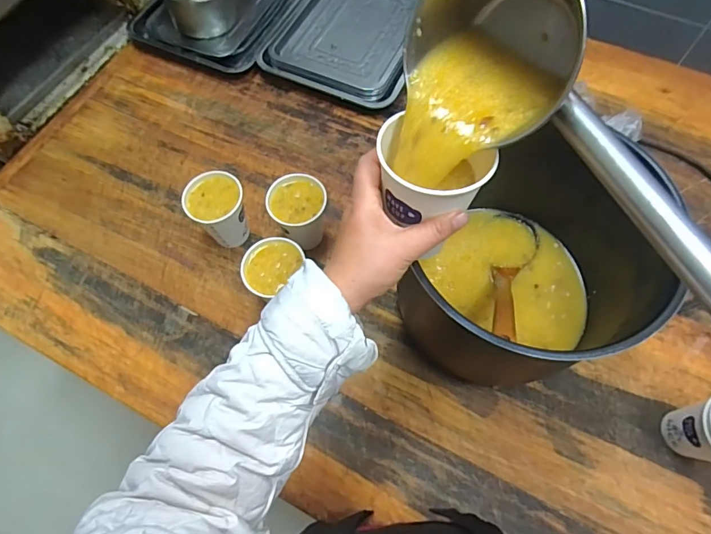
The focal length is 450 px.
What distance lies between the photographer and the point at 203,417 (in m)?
0.32

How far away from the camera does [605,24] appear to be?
146.1 centimetres

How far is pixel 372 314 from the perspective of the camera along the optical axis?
2.336 feet

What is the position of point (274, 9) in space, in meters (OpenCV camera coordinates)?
(-0.179, -0.570, 0.984)

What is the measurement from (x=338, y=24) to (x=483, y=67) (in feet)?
2.31

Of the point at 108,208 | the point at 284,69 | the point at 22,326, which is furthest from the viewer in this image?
the point at 284,69

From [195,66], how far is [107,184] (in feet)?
1.06

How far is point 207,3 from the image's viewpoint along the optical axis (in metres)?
0.90

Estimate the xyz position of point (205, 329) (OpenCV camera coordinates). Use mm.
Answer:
(-236, 99, 712)

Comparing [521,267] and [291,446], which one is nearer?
[291,446]

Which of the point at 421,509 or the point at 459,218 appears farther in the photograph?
the point at 421,509

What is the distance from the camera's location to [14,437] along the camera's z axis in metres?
1.51

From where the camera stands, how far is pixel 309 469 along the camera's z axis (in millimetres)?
624

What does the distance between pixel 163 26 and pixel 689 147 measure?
1.08 meters

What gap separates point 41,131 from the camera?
2.924ft

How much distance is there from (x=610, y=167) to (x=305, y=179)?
47.8 cm

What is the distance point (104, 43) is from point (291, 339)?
98.8cm

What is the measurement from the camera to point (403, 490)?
0.61 m

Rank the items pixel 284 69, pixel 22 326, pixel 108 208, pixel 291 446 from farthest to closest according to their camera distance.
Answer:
1. pixel 284 69
2. pixel 108 208
3. pixel 22 326
4. pixel 291 446

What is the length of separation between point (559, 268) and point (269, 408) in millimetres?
525

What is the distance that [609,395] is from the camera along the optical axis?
65.2 cm

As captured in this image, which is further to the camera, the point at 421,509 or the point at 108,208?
the point at 108,208

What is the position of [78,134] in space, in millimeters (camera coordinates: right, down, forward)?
(-551, -264, 889)
